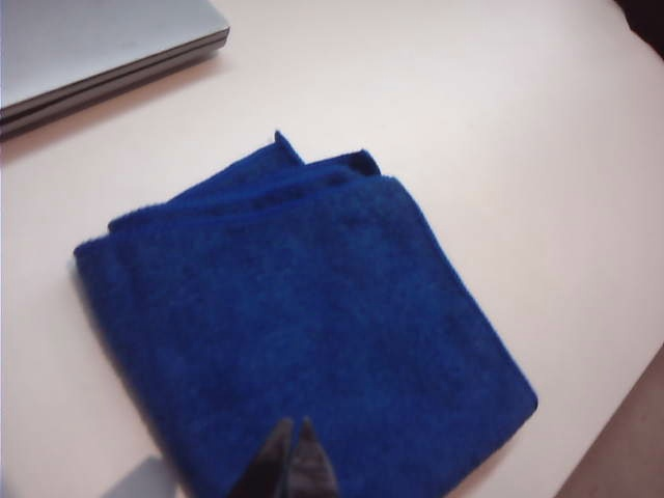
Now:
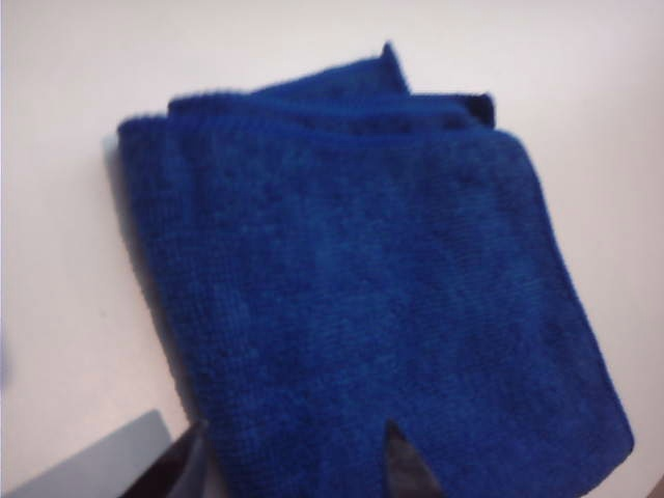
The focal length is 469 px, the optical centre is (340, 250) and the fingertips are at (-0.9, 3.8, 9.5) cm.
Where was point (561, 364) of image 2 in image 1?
[461, 347]
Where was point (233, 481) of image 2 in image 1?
[195, 485]
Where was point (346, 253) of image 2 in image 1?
[262, 302]
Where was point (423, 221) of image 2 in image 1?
[324, 261]
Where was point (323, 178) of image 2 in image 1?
[234, 250]
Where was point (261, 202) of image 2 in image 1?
[183, 280]
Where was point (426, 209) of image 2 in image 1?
[325, 251]
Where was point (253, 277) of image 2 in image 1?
[184, 336]
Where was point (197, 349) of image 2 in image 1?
[151, 398]
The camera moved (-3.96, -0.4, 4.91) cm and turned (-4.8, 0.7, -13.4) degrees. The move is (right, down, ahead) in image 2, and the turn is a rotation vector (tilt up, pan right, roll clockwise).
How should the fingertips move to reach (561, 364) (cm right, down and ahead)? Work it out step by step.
Same point in image 1: (461, 347)
Lens distortion: small
With the camera's turn undone = (461, 347) rotated by (4.8, -0.7, 13.4) degrees = (432, 331)
Shift in x = 432 − 561 = -129 px
Pixels from centre = 432 − 340 = 92 px
Depth = (focal length × move right − pixels from centre × move ahead) ÷ shift = (469 × (-3.96) − 92 × 4.91) ÷ (-129) = (-1857.24 − 451.72) ÷ (-129) = -2308.96 ÷ (-129) = 17.9 cm
Right of the camera = (x − centre x) × depth ÷ focal length = (561 − 340) × 17.9 ÷ 469 = 8.4 cm
Down from the camera = (y − centre y) × depth ÷ focal length = (364 − 250) × 17.9 ÷ 469 = 4.4 cm
From the fingertips = (right, down, depth) − fingertips = (8.4, 4.4, 17.9) − (-0.9, 3.8, 9.5) = (9.3, 0.6, 8.4) cm
Between the fingers? no
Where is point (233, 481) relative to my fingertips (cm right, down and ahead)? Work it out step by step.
Same point in image 1: (195, 485)
Lens distortion: small
With the camera's turn undone = (195, 485) rotated by (4.8, -0.7, 13.4) degrees = (149, 400)
Shift in x = 149 − 233 = -84 px
Pixels from centre = 149 − 340 = -191 px
Depth = (focal length × move right − pixels from centre × move ahead) ÷ shift = (469 × (-3.96) − (-191) × 4.91) ÷ (-84) = (-1857.24 − (-937.81)) ÷ (-84) = -919.43 ÷ (-84) = 10.9 cm
Right of the camera = (x − centre x) × depth ÷ focal length = (233 − 340) × 10.9 ÷ 469 = -2.5 cm
Down from the camera = (y − centre y) × depth ÷ focal length = (481 − 250) × 10.9 ÷ 469 = 5.4 cm
From the fingertips = (right, down, depth) − fingertips = (-2.5, 5.4, 10.9) − (-0.9, 3.8, 9.5) = (-1.6, 1.6, 1.4) cm
Between the fingers? no
